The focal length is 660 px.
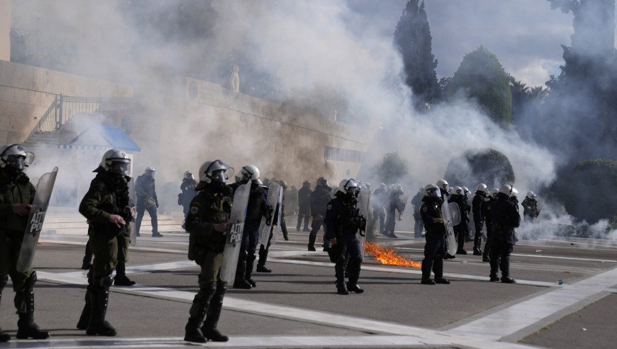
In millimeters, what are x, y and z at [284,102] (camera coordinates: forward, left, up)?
(41500, 1512, 4517)

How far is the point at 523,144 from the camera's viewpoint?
43781 mm

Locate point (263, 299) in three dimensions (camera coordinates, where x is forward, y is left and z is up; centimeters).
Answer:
(799, 54, -151)

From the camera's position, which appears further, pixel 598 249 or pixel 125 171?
pixel 598 249

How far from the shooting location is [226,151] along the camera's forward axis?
32.2m

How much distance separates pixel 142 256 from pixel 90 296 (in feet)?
22.2

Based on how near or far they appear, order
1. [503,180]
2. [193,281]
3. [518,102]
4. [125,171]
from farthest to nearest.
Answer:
[518,102]
[503,180]
[193,281]
[125,171]

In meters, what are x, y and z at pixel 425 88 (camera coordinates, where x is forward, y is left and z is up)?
(49.00, -8.66, 6.36)

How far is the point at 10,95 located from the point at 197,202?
2070cm

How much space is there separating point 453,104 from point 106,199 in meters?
37.3

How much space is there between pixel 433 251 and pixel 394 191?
12.6 m

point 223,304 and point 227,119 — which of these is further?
point 227,119

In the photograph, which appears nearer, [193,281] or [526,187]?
[193,281]

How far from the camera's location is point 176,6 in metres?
30.6

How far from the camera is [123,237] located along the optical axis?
5.83 meters

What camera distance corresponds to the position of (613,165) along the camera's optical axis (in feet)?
94.5

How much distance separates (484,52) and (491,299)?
114ft

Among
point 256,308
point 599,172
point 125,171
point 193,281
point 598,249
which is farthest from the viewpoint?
point 599,172

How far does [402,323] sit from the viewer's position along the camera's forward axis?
6.77 metres

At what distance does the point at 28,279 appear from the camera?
17.6ft

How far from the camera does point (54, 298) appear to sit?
7.34 metres

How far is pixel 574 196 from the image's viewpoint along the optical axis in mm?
29875

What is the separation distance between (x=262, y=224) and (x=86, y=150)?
1319 cm
